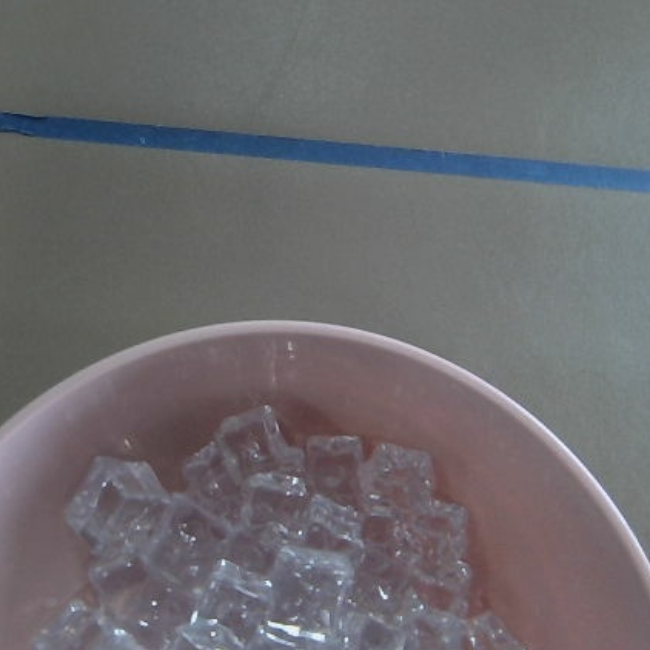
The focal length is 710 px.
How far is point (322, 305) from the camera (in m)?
0.290
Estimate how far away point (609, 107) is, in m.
0.317
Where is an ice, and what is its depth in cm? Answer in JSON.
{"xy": [335, 458], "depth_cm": 24.3}
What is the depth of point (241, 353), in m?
0.198
